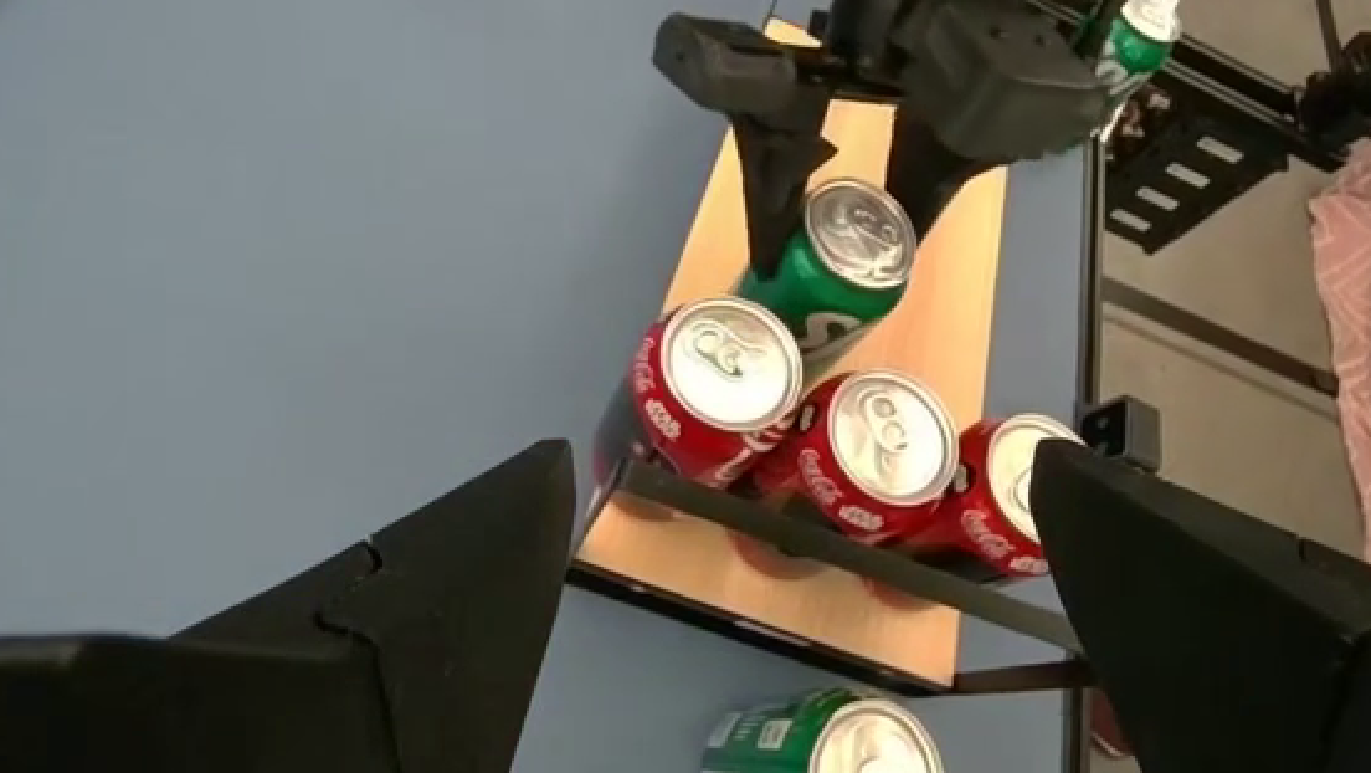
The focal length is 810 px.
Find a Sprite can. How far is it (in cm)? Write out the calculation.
Position in the image: (1146, 31)
Endpoints: (1108, 28), (1162, 64)
Apparent size = √((1162 − 1108)² + (64 − 28)²) = 65 px
Actual size ≈ 4.9 cm
Depth = focal length × actual size / apparent size = 810 × 4.9 / 65 = 61.1 cm
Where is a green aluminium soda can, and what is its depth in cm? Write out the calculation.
Position in the image: (835, 289)
Endpoints: (800, 231), (880, 317)
Apparent size = √((880 − 800)² + (317 − 231)²) = 117 px
Actual size ≈ 4.8 cm
Depth = focal length × actual size / apparent size = 810 × 4.8 / 117 = 33.2 cm
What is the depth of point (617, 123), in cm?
53.1
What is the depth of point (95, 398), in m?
0.367
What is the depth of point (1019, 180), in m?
0.632
